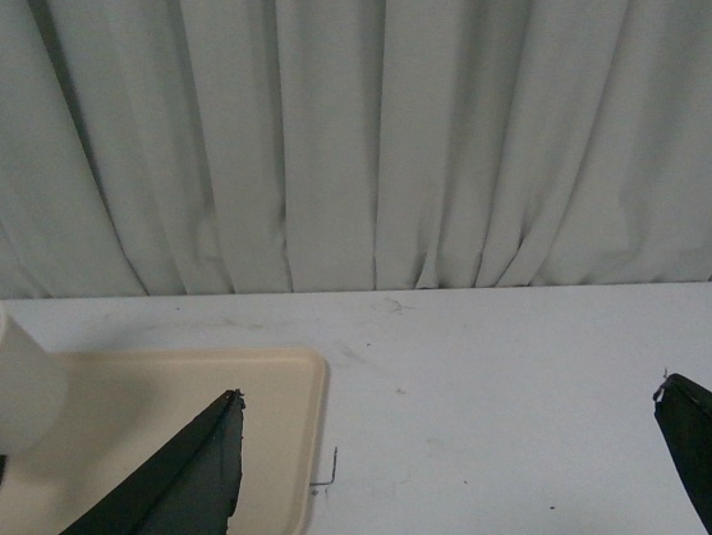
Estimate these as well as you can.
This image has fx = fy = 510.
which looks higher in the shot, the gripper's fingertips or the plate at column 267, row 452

the gripper's fingertips

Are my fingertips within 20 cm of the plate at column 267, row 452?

no

